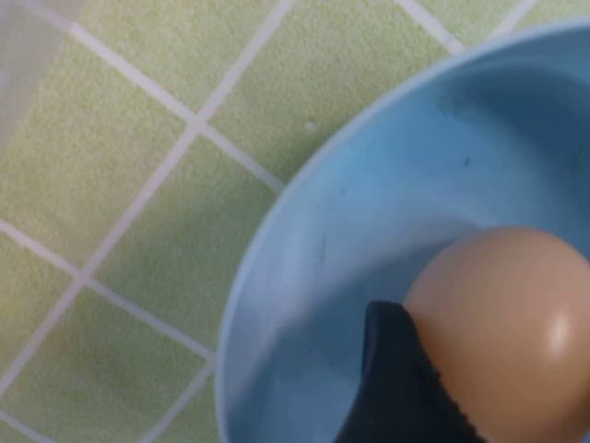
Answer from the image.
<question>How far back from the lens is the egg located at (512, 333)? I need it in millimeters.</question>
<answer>104</answer>
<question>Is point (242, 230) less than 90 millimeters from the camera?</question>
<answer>no</answer>
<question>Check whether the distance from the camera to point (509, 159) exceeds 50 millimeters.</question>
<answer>yes</answer>
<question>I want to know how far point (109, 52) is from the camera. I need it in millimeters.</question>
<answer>110</answer>
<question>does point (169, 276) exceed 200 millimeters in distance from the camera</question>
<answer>no</answer>
